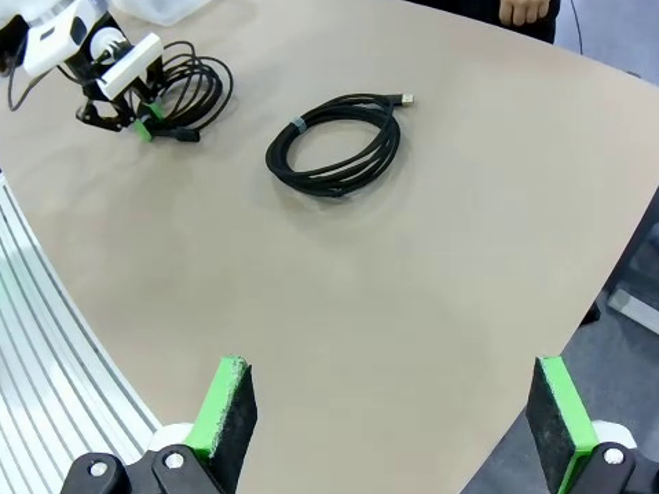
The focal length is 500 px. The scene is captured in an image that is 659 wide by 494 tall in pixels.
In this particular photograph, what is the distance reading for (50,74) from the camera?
2.798 ft

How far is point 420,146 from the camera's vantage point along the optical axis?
491 mm

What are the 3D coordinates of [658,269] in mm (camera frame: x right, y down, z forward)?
(867, 61, 1116)

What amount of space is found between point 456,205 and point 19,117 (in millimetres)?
810

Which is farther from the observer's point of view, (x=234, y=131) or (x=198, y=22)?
(x=198, y=22)

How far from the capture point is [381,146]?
1.561ft

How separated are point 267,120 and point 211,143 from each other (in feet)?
0.239

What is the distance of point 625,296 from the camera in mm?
1166

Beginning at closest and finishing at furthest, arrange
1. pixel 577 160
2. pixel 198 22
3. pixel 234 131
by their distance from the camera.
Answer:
pixel 577 160
pixel 234 131
pixel 198 22

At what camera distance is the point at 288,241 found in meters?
0.461

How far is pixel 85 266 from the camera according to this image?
20.17 inches

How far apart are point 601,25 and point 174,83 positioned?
218.3cm

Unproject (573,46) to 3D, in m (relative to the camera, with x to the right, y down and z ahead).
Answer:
(1.085, -0.915, 1.932)

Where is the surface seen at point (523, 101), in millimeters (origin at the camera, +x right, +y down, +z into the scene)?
(208, -159, 495)

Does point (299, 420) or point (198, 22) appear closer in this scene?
point (299, 420)

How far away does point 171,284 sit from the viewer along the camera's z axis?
468mm

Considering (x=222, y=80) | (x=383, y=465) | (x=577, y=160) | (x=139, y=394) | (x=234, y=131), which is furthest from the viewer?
(x=222, y=80)

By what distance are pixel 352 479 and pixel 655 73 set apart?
2165 mm

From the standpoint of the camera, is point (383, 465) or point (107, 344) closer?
point (383, 465)

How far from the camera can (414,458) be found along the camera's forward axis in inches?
12.82

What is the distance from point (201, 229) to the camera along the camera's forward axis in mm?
498

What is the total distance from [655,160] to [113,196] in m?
0.606

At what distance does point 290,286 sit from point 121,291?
185 millimetres
